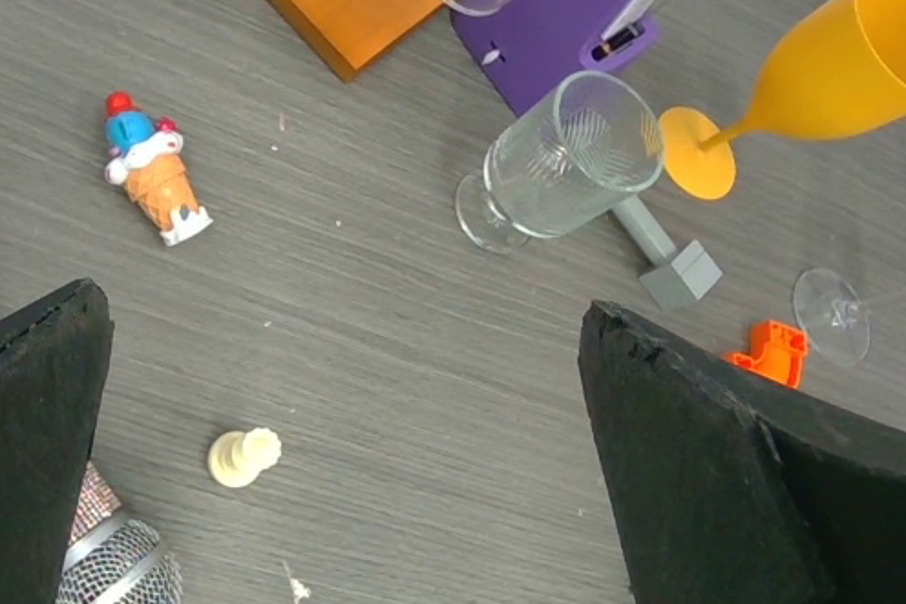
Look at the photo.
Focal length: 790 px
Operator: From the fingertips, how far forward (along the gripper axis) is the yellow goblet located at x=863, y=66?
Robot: Approximately 25.5 cm.
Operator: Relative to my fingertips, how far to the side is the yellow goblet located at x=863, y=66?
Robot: 27.6 cm right.
